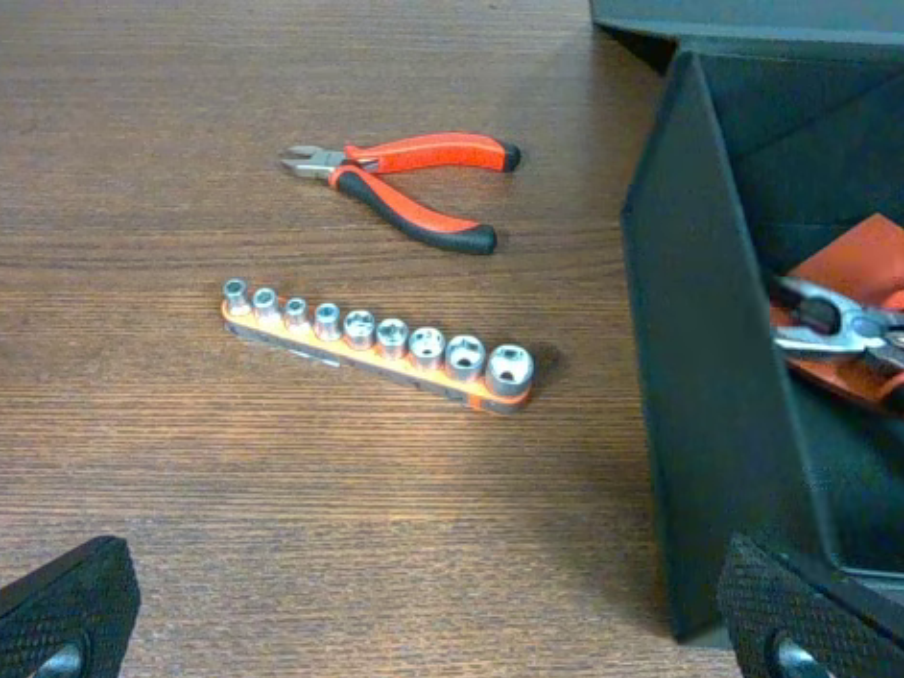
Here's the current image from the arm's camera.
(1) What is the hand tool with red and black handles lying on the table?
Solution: It is a pair of cutting pliers.
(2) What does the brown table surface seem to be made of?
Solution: It seems to be made of wood or a wood-look laminate.
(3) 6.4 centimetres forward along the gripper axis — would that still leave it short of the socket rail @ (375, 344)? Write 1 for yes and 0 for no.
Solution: 1
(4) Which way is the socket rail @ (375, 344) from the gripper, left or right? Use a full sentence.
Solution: Relative to the end effector, the socket rail @ (375, 344) falls on the left.
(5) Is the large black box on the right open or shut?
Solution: The black box is open.
